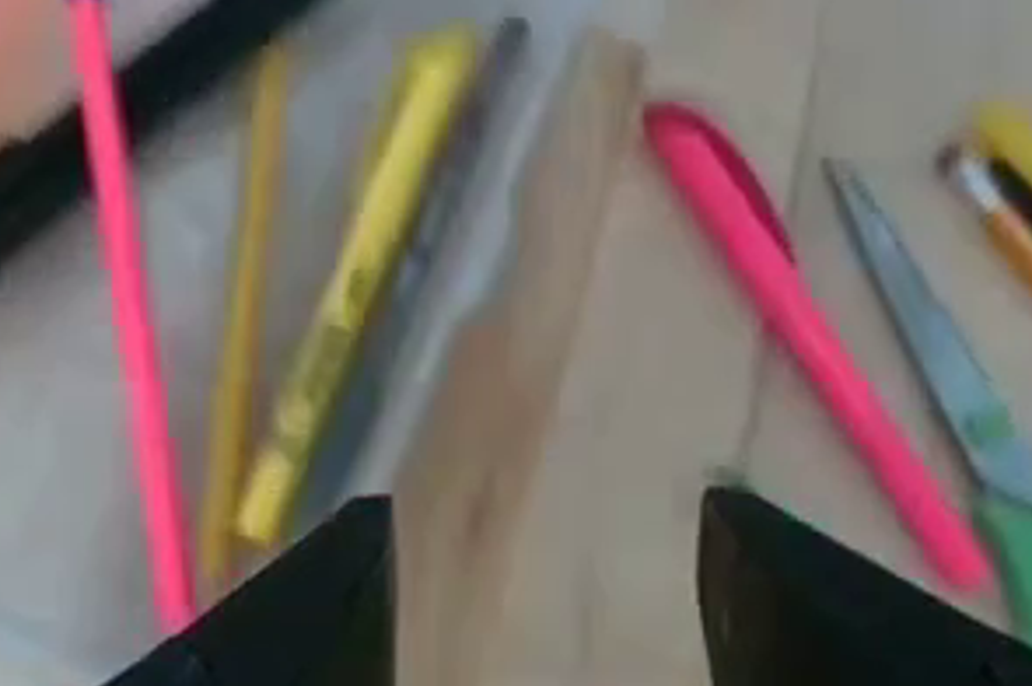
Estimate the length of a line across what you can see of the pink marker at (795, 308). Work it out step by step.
Physical size ≈ 13.9 cm
Edge pixels: (663, 101), (978, 594)
Size in the image = √((978 − 663)² + (594 − 101)²) = 585 px
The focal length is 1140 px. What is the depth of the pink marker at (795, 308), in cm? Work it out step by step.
Depth = focal length × physical size / size in the image = 1140 × 13.9 / 585 = 27.1 cm
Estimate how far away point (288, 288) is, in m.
0.263
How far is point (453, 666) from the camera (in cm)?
23.6
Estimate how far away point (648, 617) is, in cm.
24.4
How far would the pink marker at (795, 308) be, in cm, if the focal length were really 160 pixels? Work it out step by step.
Depth = focal length × physical size / size in the image = 160 × 13.9 / 585 = 3.8 cm
